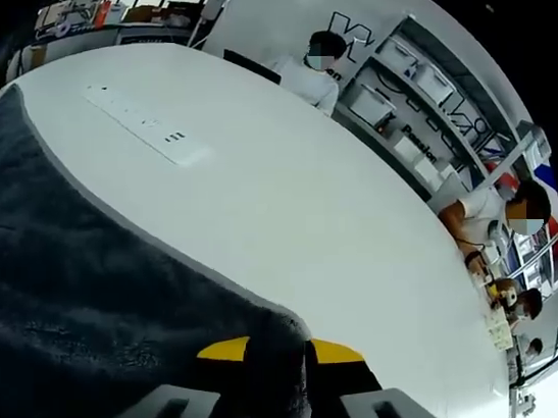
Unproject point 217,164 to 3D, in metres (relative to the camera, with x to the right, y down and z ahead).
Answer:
(-0.064, -0.048, 0.218)

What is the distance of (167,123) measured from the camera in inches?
9.00

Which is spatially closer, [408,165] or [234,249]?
[234,249]

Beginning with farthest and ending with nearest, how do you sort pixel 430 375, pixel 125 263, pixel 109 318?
pixel 430 375, pixel 125 263, pixel 109 318

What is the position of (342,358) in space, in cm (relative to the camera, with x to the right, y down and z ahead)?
(2.9, 6.6, 7.6)

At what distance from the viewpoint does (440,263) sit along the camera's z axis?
0.38 m

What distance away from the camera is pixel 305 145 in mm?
372

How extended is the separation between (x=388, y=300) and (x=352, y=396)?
0.630 feet

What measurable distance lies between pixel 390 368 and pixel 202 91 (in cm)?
49.5

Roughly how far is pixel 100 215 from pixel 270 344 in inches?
5.54

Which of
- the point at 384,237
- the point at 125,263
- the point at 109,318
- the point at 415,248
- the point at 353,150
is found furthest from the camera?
the point at 353,150

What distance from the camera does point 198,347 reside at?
0.292ft

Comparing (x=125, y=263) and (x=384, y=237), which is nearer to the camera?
(x=125, y=263)

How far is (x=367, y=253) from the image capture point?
0.24 metres

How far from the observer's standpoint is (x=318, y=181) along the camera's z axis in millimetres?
298

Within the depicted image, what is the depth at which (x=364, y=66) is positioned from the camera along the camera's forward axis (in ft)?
5.09

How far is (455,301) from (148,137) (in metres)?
0.60

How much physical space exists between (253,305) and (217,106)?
12.60 inches

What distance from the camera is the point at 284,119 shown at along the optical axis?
1.360ft

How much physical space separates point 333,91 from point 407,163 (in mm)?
887

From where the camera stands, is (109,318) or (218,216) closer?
(109,318)

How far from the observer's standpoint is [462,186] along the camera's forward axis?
0.96m

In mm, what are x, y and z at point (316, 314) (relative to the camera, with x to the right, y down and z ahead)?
(30, 83, 154)
